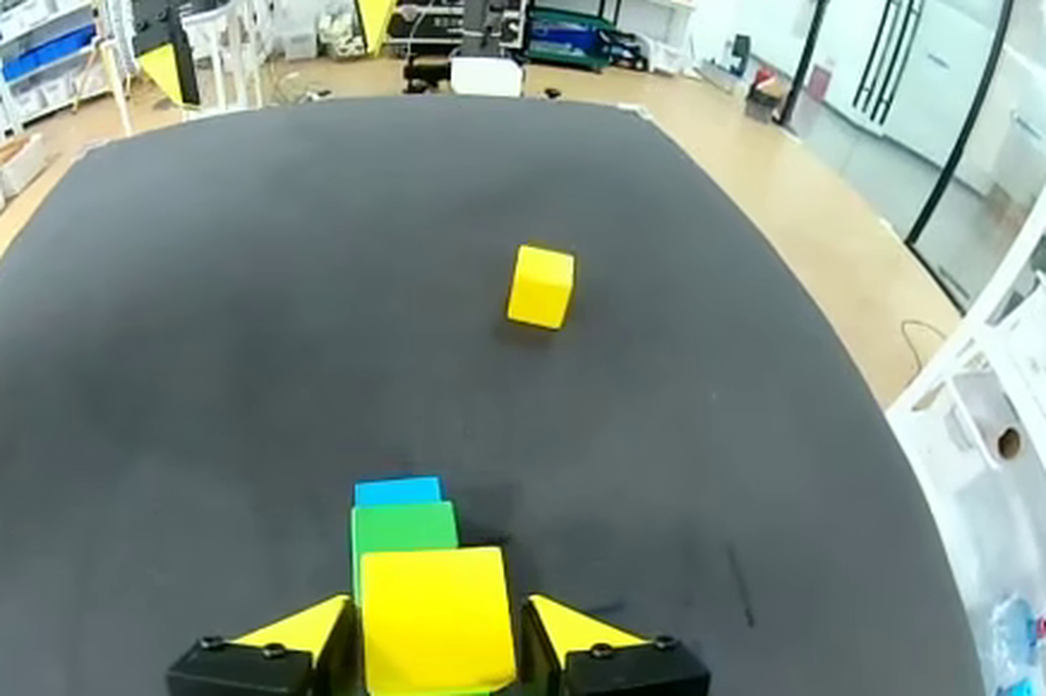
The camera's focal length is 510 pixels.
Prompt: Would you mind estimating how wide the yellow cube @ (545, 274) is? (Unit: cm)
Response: 3.0 cm

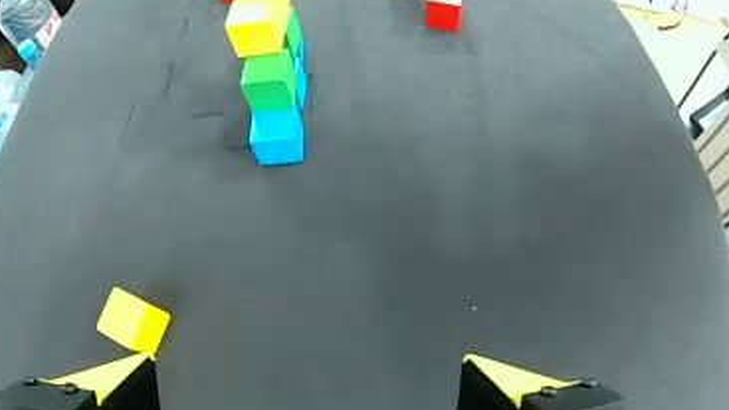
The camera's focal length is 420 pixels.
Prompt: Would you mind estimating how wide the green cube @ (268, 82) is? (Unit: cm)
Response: 3.4 cm

